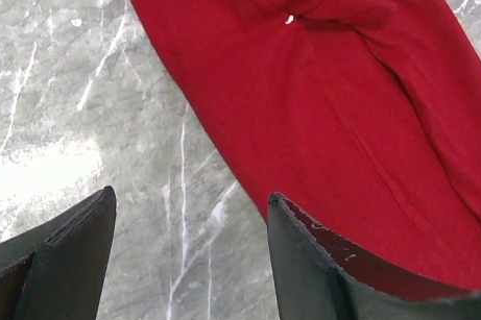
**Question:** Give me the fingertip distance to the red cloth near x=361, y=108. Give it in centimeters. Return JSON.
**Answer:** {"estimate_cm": 24.7}

